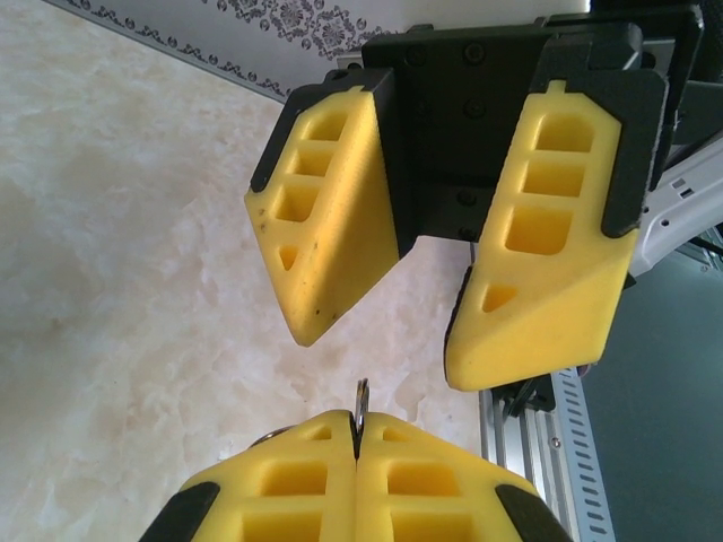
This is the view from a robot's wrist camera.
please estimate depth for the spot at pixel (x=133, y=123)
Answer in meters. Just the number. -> 0.463
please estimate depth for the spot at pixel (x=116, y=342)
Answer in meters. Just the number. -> 0.329
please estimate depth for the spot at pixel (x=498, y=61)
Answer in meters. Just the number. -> 0.116
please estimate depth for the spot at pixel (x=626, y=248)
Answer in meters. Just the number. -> 0.075
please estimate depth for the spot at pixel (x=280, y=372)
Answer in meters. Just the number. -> 0.365
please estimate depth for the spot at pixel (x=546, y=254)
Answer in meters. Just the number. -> 0.088
